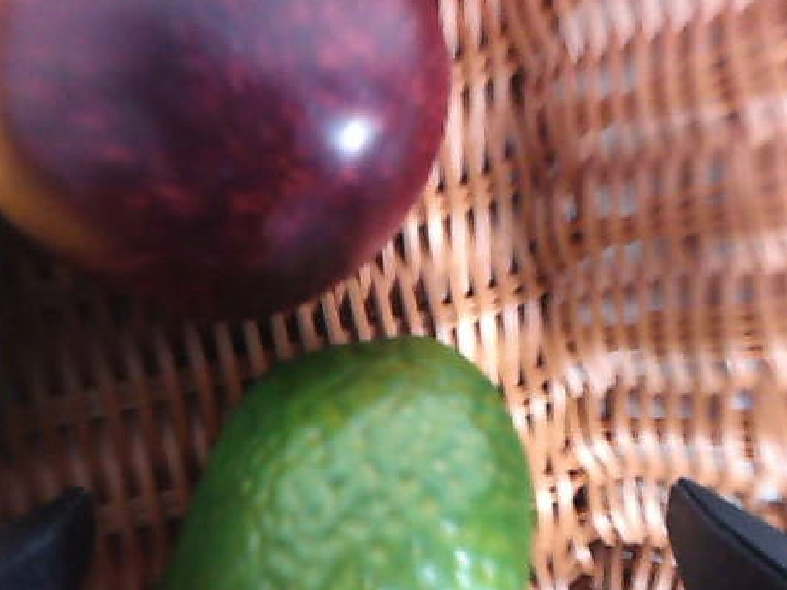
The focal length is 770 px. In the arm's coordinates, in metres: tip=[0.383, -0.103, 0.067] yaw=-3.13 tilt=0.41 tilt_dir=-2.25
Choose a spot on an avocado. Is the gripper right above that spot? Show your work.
Avocado: at (343, 584)
Spot straight below the gripper: (390, 505)
Error right in the image ≈ -0.012 m
Error up in the image ≈ -0.004 m
Image right, in the arm's axes = (cos(yaw), sin(yaw)) = (cos(-3.13), sin(-3.13)) = (-1.000, -0.012)
Image up, in the arm's axes = (-sin(yaw), cos(yaw)) = (0.012, -1.000)
Move = error right × image right + error up × image up = -0.012 × (-1.000, -0.012) + (-0.004) × (0.012, -1.000) = (0.012, 0.004) m
Goal = tip + move = (0.383, -0.103) + (0.012, 0.004) = (0.395, -0.099) m
Length of the move = √(0.012² + 0.004²) = 0.013 m
Lined up (within 0.02 m)? 0.013 < 0.02, so yes
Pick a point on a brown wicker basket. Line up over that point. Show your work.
Brown wicker basket: at (654, 231)
Spot straight below the gripper: (390, 505)
Error right in the image ≈ 0.052 m
Error up in the image ≈ 0.043 m
Image right, in the arm's axes = (cos(yaw), sin(yaw)) = (cos(-3.13), sin(-3.13)) = (-1.000, -0.012)
Image up, in the arm's axes = (-sin(yaw), cos(yaw)) = (0.012, -1.000)
Move = error right × image right + error up × image up = 0.052 × (-1.000, -0.012) + 0.043 × (0.012, -1.000) = (-0.051, -0.044) m
Goal = tip + move = (0.383, -0.103) + (-0.051, -0.044) = (0.332, -0.147) m
Length of the move = √((-0.051)² + (-0.044)²) = 0.067 m
Lined up before the move (within 0.02 m)? 0.067 ≥ 0.02, so no
